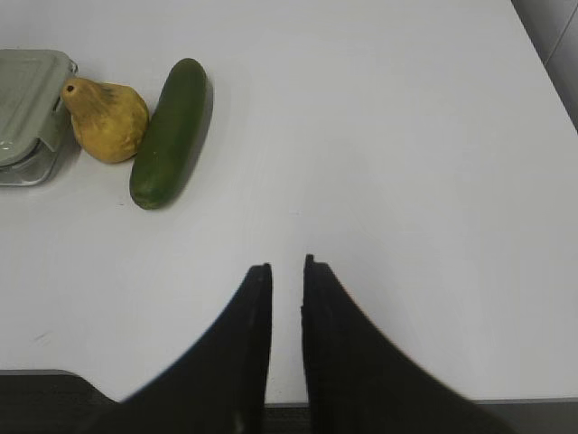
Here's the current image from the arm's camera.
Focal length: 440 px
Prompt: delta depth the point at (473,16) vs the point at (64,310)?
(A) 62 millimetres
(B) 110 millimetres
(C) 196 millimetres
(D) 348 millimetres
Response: C

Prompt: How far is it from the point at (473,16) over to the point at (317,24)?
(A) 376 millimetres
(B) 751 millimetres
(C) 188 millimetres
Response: C

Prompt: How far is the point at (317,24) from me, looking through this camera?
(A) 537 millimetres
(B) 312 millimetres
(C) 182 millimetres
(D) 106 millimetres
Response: A

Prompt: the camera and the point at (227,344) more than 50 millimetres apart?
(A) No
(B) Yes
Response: B

